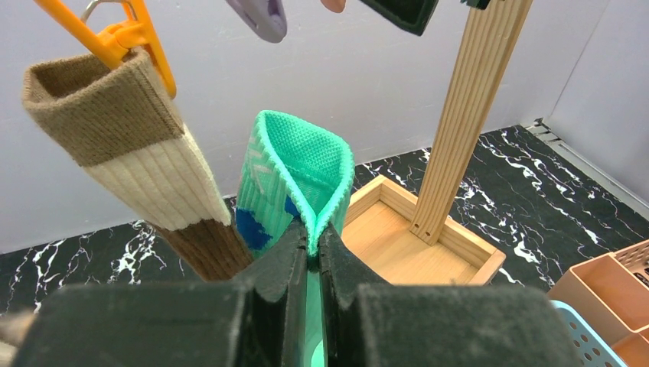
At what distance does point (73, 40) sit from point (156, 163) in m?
0.427

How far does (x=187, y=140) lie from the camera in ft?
0.386

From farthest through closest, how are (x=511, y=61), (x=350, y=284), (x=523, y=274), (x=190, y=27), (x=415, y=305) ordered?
(x=511, y=61), (x=523, y=274), (x=190, y=27), (x=350, y=284), (x=415, y=305)

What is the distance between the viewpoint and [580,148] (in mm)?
720

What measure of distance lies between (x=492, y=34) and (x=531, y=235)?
0.385 meters

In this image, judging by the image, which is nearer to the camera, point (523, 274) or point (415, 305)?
point (415, 305)

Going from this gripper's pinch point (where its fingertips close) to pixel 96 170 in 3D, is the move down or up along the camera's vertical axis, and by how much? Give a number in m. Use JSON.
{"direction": "up", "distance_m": 0.023}

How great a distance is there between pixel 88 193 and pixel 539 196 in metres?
0.801

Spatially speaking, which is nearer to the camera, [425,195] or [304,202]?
[304,202]

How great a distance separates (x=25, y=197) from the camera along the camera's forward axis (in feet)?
1.712

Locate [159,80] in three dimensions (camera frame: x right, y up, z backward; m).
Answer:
(-0.051, 0.034, -0.105)

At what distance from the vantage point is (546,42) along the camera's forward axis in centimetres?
62.6

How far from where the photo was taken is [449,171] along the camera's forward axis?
0.424 m

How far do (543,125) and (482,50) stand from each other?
1.973ft

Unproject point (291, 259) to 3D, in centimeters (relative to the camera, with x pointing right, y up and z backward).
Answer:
(-0.8, -2.1, -9.6)

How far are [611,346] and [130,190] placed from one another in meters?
0.514

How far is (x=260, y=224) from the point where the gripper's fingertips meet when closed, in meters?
0.024

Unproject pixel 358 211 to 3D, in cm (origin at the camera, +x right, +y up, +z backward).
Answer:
(6.9, -4.3, -57.5)

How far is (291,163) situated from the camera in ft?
0.534

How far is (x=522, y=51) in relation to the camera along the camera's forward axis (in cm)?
62.7

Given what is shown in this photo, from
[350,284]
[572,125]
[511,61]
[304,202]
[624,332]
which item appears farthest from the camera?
[572,125]

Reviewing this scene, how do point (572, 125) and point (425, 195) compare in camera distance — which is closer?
point (425, 195)

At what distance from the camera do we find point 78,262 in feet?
1.804

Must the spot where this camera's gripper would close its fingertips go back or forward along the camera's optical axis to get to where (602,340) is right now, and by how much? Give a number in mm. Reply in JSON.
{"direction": "forward", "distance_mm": 199}

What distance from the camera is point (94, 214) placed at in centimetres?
58.0

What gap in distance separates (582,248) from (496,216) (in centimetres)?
13.2

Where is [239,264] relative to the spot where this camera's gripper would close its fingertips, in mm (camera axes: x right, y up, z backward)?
(-35, -19, -9)
